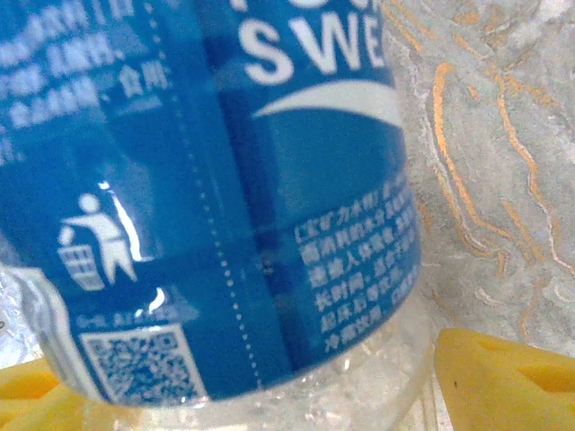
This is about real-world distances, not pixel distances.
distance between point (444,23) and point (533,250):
65 millimetres
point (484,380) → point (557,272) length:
48 millimetres
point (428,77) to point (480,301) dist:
65 millimetres
